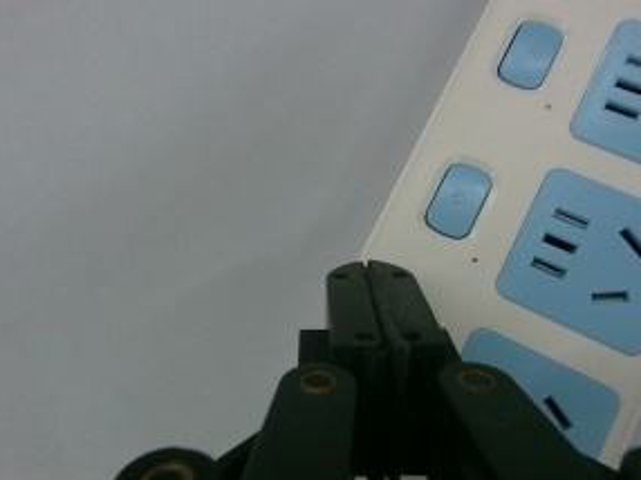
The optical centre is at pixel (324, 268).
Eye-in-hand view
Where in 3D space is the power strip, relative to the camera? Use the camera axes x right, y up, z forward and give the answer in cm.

(5.8, 1.3, 11.4)

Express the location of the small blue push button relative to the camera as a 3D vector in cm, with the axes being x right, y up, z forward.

(3.3, 1.7, 11.9)

